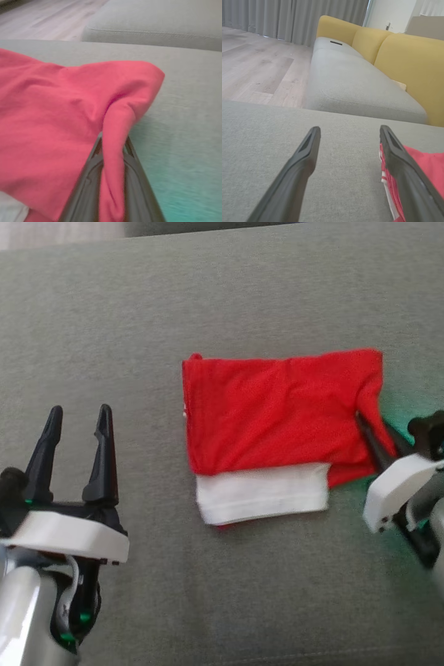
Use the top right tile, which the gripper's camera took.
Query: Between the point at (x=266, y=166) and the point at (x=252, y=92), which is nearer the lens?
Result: The point at (x=266, y=166).
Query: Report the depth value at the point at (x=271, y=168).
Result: 21.4 cm.
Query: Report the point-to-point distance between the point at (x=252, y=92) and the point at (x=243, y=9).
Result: 284.4 cm.
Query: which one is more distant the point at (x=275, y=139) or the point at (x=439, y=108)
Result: The point at (x=439, y=108).
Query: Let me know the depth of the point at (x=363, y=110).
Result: 60.3 cm.
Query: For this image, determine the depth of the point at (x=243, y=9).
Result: 304.6 cm.
